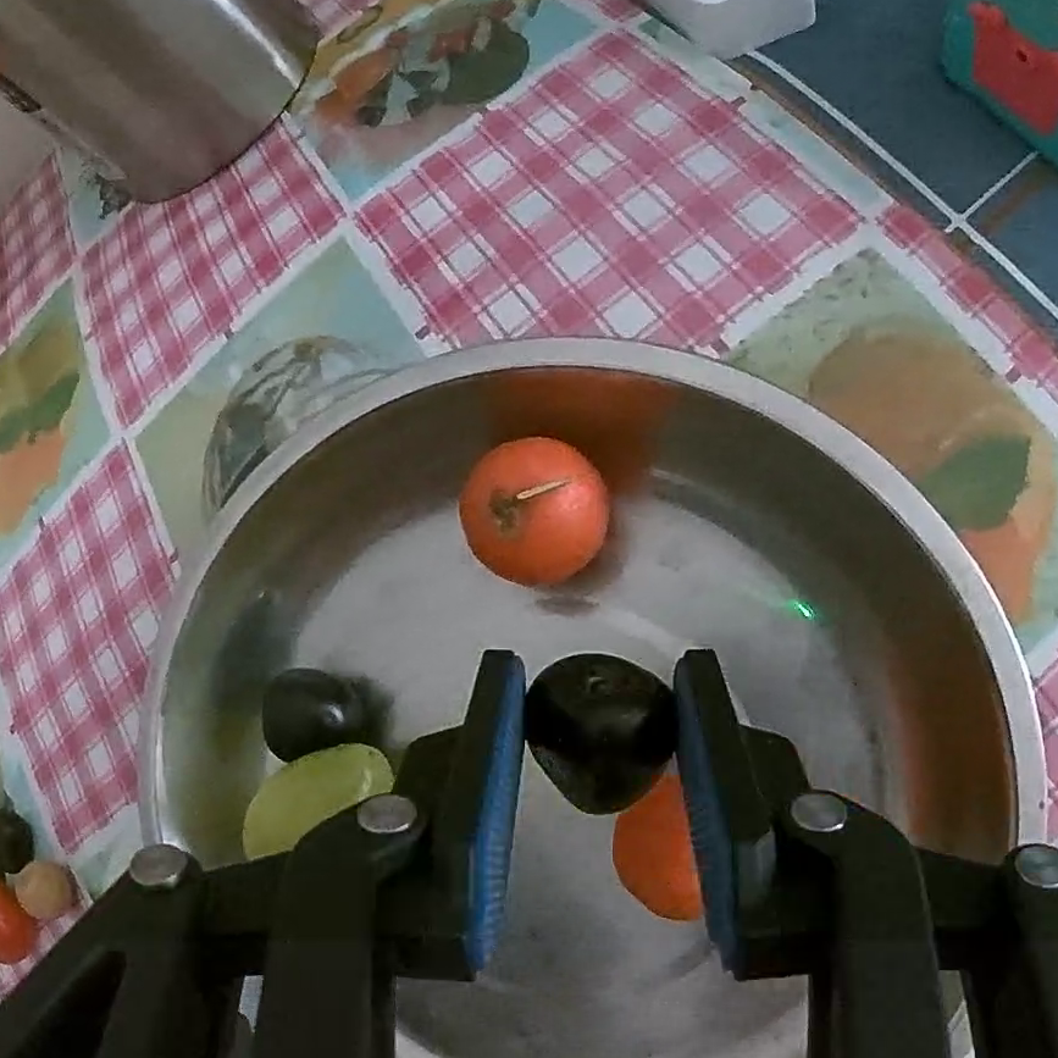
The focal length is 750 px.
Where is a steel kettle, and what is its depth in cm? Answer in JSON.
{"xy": [142, 20], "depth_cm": 20.3}
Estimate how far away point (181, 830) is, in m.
0.175
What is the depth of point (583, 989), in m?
0.165
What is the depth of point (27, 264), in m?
0.306
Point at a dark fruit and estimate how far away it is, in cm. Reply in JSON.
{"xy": [596, 713], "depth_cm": 10.9}
